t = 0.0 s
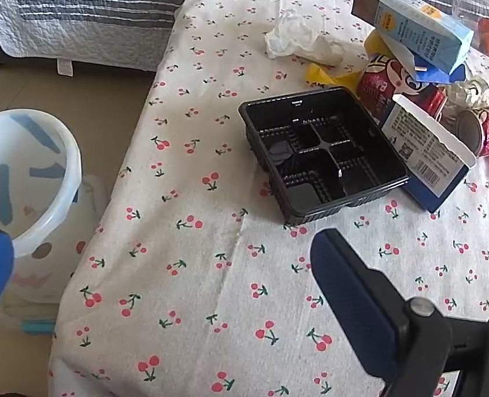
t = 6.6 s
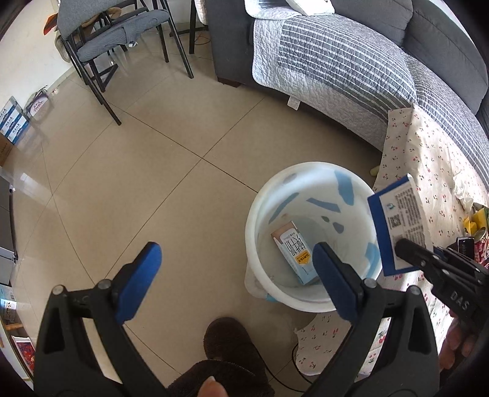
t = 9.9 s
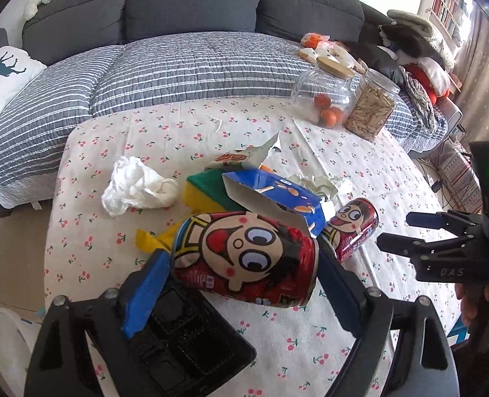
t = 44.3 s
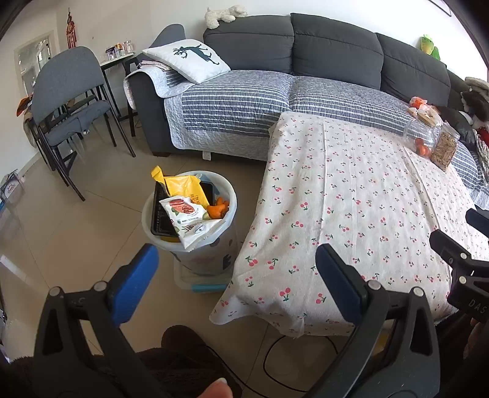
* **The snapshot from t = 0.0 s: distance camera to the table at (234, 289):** 9.3 in
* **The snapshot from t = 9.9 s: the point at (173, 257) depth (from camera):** 4.5 in
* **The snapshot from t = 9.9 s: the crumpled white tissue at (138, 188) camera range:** 8.7 in
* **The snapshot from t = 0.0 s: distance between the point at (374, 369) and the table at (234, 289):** 6.4 in
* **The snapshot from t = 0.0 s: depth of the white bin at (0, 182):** 14.8 in
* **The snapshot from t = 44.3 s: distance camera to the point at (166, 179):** 12.3 in
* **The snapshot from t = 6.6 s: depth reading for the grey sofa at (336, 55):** 14.4 in
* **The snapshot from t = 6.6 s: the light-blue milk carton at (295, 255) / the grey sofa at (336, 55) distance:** 20.8 in
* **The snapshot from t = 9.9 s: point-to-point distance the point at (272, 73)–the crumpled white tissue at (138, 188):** 15.0 in
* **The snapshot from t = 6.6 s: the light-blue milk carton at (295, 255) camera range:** 12.3 in
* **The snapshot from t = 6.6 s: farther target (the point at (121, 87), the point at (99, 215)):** the point at (121, 87)
